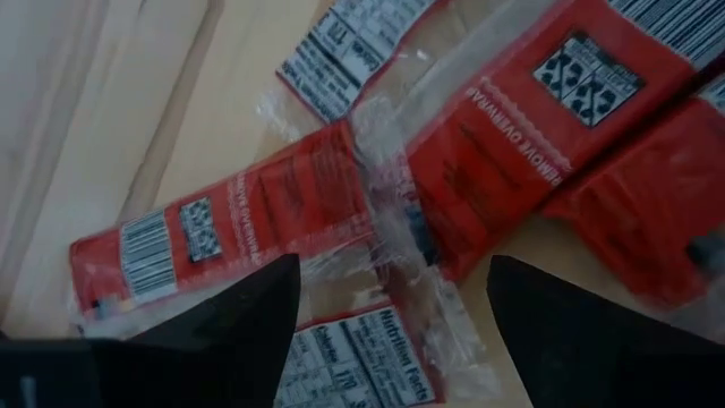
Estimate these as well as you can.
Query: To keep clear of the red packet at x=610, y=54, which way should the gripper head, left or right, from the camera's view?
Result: Left.
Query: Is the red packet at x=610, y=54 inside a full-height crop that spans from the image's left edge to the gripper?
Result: No.
